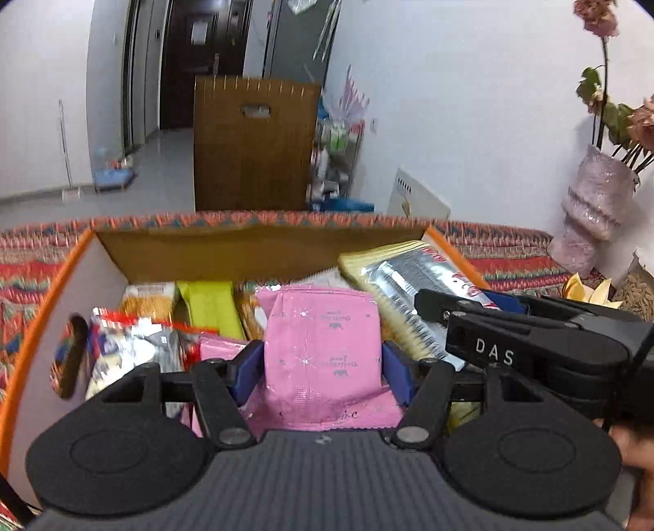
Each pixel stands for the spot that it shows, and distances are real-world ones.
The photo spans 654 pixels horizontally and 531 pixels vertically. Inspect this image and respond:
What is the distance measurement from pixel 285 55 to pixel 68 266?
2707mm

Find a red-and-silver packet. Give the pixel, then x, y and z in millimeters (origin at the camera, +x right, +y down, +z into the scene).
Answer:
[131,339], at (-118, 41, 156)

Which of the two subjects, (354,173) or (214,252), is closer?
(214,252)

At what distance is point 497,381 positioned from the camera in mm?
80

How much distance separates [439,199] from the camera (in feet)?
3.448

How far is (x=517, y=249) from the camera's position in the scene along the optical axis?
46.3 centimetres

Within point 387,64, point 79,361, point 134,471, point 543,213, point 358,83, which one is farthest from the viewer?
point 358,83

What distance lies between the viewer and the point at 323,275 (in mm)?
284

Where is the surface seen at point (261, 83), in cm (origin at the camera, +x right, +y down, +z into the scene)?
(-19.4, -57.8, 79.4)

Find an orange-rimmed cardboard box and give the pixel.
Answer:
(245,253)

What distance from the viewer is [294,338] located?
142mm

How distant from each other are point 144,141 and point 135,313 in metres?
3.955

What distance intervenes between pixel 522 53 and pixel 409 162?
28.26 inches

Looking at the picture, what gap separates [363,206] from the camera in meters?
1.584

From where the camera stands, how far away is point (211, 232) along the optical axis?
243 mm

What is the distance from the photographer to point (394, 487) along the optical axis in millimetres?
43

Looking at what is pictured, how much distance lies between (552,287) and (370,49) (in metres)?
1.775

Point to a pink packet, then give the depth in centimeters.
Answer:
[323,323], 14.9 centimeters

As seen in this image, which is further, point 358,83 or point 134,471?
point 358,83

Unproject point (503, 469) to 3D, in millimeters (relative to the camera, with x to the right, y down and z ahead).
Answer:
(34, 38, 41)
